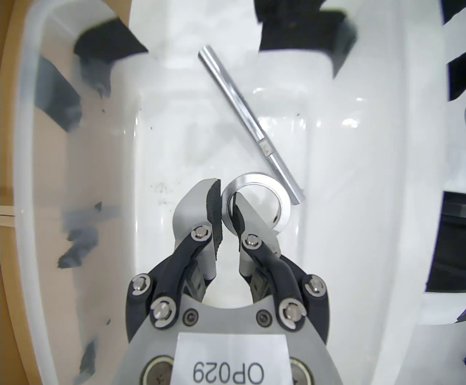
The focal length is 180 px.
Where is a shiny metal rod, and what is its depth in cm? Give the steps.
Location: (206, 55)
Edge pixels: (202, 48), (301, 203)
Span in pixels = √((301 - 202)² + (203 - 48)²) = 184 px
Actual span ≈ 17.2 cm
Distance = focal length × actual span / span in pixels = 180 × 17.2 / 184 = 16.8 cm
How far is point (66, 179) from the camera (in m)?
0.121
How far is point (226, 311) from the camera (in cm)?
6.1
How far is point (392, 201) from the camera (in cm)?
16.3
